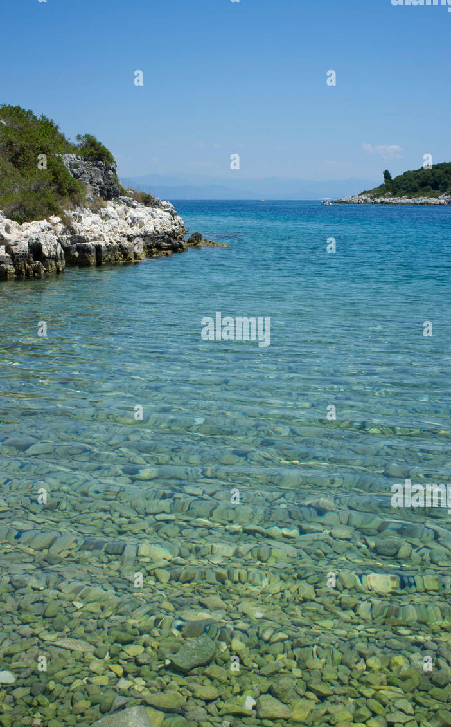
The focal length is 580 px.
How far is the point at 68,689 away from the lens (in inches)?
164

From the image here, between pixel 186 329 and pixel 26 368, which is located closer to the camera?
pixel 26 368

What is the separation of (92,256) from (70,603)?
1148 inches

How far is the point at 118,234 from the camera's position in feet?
117

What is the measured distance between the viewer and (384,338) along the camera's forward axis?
14.8 meters

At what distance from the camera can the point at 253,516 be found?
6405 millimetres

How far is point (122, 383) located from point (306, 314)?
9007 mm

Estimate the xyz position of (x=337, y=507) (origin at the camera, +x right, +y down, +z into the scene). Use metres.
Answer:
(1.27, 1.63, 6.52)

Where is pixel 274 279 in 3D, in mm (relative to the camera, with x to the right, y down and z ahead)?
(2387, -4066, 28028)

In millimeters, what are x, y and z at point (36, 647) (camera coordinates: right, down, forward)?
(-1465, 2198, 4535)

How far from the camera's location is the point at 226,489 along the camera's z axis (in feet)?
22.8

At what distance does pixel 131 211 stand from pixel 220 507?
124ft

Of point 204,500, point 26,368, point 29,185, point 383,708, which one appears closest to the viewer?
point 383,708

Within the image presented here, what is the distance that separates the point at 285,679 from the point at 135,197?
52.0 metres

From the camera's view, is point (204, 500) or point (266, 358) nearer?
point (204, 500)

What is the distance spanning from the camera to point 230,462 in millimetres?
7693

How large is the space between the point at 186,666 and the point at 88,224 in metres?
31.7

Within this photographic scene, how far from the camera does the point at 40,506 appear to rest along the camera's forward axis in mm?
6590

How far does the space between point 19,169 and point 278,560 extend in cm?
3337

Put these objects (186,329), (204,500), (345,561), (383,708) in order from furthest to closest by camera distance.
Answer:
(186,329)
(204,500)
(345,561)
(383,708)

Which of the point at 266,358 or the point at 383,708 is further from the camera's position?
the point at 266,358

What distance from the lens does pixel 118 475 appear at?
7337 mm

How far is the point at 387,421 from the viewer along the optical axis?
29.7ft
